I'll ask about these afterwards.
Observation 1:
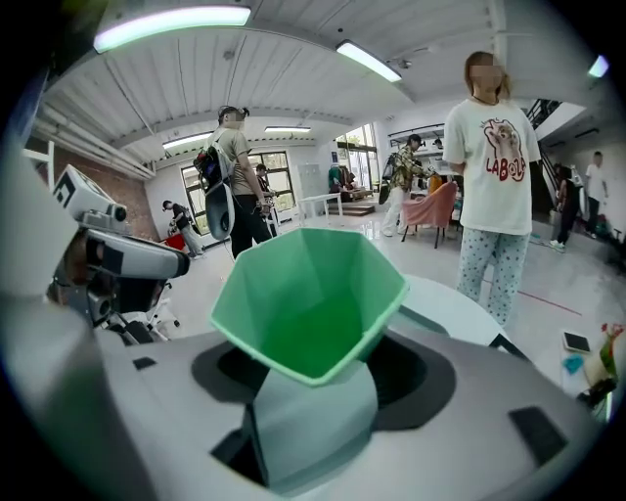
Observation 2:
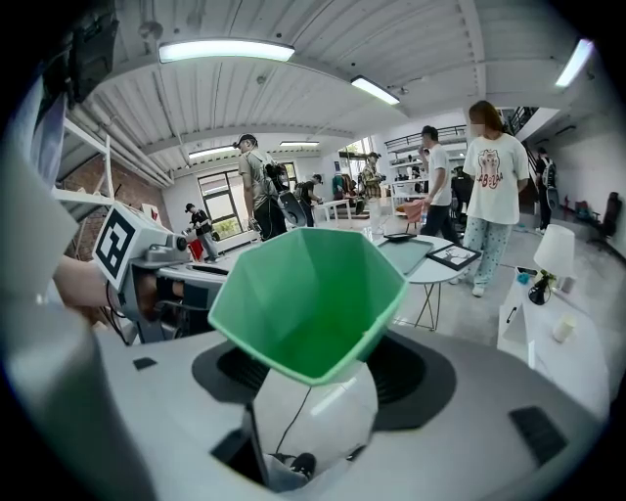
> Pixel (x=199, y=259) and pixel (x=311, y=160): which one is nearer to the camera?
pixel (x=199, y=259)
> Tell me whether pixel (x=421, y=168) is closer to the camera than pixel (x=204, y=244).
yes
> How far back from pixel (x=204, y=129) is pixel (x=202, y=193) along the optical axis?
around 170 centimeters
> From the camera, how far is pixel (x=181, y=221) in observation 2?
around 343 centimeters
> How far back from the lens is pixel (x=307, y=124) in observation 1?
around 321 centimeters
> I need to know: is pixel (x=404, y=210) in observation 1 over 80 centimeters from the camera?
yes
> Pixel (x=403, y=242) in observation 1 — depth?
around 200 centimeters
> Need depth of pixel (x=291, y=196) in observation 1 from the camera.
around 496 centimeters
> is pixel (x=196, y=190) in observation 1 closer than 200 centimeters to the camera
no
